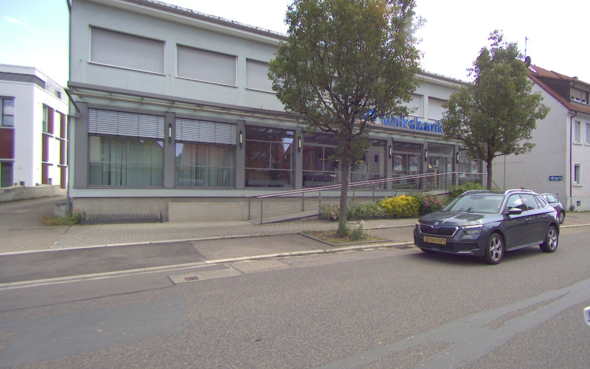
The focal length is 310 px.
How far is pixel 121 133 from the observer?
1177 centimetres

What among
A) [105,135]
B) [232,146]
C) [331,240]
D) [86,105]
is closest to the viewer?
[331,240]

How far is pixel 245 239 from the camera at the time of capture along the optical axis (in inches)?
350

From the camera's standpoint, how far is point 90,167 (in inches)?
463

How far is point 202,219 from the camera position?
40.4ft

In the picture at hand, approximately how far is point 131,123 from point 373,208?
10638 millimetres

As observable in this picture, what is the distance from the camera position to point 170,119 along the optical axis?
495 inches

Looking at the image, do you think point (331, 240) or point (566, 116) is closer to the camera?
point (331, 240)

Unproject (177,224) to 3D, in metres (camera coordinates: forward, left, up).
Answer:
(10.73, 4.05, -1.33)

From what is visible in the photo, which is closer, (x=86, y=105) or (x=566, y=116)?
(x=86, y=105)

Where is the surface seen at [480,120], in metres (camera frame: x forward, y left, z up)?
(11.84, -7.11, 2.37)

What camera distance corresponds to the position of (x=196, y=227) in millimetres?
10321

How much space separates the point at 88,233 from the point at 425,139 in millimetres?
17904

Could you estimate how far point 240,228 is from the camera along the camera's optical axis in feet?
34.2

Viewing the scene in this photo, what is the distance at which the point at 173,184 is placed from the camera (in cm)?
1268

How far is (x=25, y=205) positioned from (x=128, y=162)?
651cm

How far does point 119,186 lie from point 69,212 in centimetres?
180

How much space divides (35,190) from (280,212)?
60.2ft

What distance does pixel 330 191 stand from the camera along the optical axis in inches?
631

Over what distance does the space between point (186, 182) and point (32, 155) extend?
2707 centimetres

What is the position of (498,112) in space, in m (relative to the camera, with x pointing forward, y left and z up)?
(11.72, -7.75, 2.65)

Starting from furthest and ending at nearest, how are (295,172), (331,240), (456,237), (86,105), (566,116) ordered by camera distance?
(566,116), (295,172), (86,105), (331,240), (456,237)
